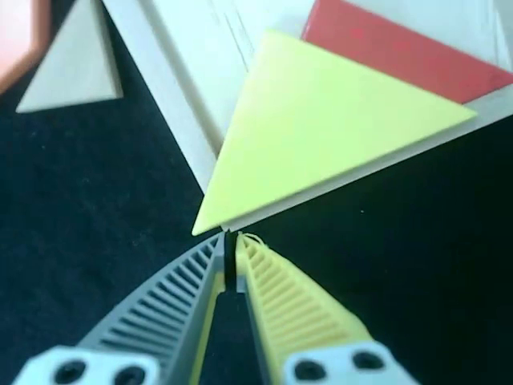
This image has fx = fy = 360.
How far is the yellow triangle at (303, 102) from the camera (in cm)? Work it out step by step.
True size ≈ 4.7 cm
Edges: (274, 33), (335, 176)
Size in the image = sqrt((335 - 274)^2 + (176 - 33)^2) = 155 px
Depth = focal length * true size / size in the image = 360 * 4.7 / 155 = 10.9 cm
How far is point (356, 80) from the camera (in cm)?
11.0
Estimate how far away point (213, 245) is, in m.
0.121
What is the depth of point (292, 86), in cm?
11.1
